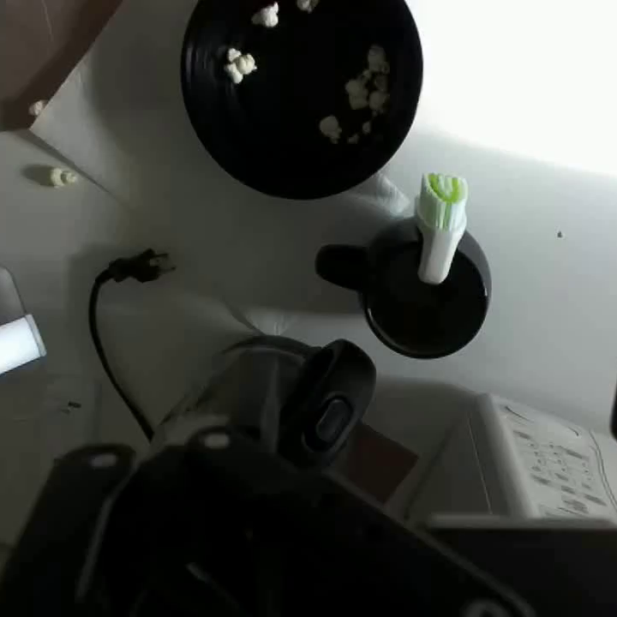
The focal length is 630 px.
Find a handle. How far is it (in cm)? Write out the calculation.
Pixel: (342, 258)
Edge pixels: (316, 263), (366, 269)
Size in the image = sqrt((366 - 316)^2 + (269 - 263)^2) = 50 px
Physical size ≈ 4.0 cm
Depth = focal length * physical size / size in the image = 630 * 4.0 / 50 = 50.4 cm
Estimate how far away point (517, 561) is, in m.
0.09
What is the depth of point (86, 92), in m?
0.53
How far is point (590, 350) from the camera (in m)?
0.56
